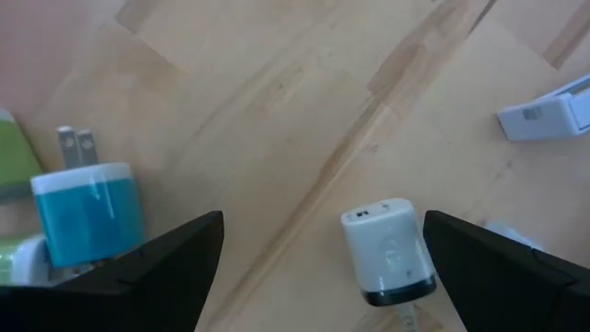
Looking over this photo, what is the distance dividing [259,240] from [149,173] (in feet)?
0.191

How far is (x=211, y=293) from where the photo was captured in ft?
0.454

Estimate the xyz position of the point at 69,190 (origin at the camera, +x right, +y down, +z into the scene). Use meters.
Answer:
(-0.080, 0.009, 0.107)

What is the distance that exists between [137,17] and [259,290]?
0.136 meters

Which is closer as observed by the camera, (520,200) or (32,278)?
(32,278)

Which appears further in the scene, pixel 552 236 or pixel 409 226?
pixel 552 236

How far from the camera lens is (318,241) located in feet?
0.457

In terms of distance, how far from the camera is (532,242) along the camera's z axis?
13.9 centimetres

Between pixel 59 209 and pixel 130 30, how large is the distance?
8.2 cm

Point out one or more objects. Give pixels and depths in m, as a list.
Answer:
- small white plug (387, 252): 0.110 m

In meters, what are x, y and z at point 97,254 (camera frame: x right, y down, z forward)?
(-0.072, 0.032, 0.110)

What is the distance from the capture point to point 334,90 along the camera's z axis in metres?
0.139

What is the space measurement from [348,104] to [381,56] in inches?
1.07

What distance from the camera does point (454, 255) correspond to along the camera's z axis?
88 mm

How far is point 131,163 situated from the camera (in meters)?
0.136

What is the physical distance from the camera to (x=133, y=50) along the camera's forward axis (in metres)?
0.136

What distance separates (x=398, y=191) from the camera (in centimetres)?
14.0
